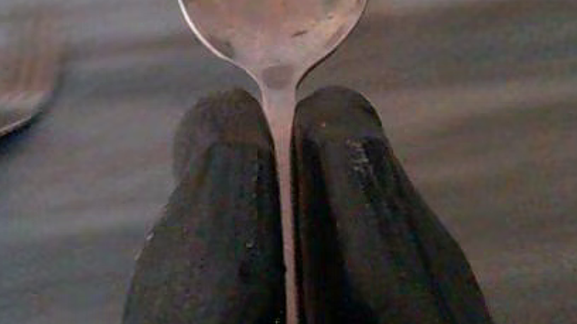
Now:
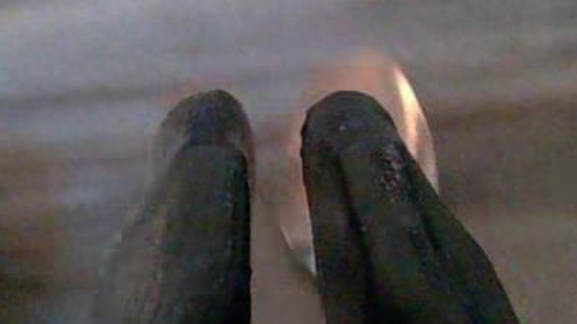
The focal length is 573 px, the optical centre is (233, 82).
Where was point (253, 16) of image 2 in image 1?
out of view
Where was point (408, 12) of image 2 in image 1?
out of view
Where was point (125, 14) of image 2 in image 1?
out of view
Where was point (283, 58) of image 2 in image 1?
out of view
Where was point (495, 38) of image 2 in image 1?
out of view
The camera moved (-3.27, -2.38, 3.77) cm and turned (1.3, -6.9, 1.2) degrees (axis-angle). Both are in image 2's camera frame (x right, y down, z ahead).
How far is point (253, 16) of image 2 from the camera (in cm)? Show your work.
Same point in image 1: out of view, so can't triangulate
Depth by eye ≈ 23.7 cm
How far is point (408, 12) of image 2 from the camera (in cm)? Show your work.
Same point in image 1: out of view, so can't triangulate
Depth by eye ≈ 21.5 cm
